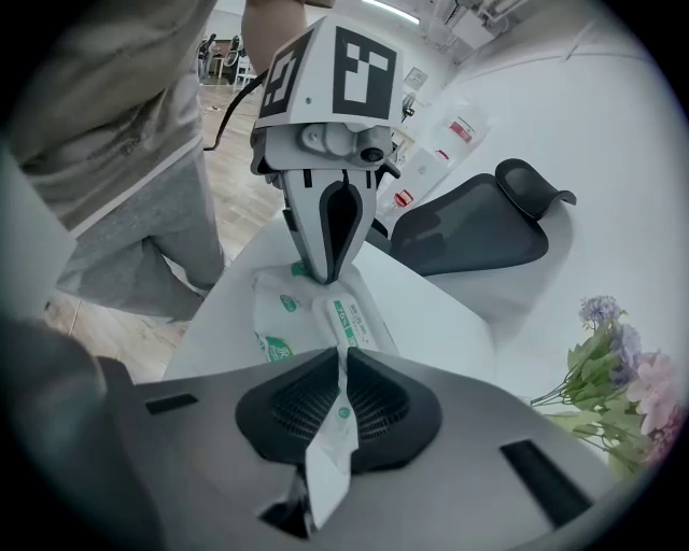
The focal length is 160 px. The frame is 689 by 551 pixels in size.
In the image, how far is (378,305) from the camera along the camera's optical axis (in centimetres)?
22.3

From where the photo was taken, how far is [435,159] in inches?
35.11

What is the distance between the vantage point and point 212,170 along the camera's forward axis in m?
1.004

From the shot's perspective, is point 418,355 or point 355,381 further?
point 418,355

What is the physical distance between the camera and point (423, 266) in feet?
1.722

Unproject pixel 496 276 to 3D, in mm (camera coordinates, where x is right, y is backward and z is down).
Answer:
(494, -420, 11)

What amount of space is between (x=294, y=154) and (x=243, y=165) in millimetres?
1647

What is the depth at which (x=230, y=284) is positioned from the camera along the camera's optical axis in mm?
145

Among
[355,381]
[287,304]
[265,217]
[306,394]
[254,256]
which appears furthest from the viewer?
[265,217]

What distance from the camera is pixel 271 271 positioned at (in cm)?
15.4

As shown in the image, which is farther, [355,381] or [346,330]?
[346,330]

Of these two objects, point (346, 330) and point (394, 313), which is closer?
point (346, 330)

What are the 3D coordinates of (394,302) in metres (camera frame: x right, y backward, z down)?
(0.074, -0.239, 0.046)

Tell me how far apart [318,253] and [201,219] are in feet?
1.174

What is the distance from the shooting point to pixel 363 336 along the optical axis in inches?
5.94

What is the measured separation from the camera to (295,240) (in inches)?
5.45

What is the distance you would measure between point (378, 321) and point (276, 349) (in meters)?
0.105

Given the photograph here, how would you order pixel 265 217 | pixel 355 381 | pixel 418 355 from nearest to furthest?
pixel 355 381
pixel 418 355
pixel 265 217

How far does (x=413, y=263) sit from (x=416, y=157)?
0.842m

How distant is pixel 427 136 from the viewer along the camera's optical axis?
84.2cm

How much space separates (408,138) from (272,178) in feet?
7.422

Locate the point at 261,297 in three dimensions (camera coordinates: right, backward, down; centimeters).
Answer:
(-8.0, -14.3, 2.4)

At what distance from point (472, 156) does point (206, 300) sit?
1.388 m
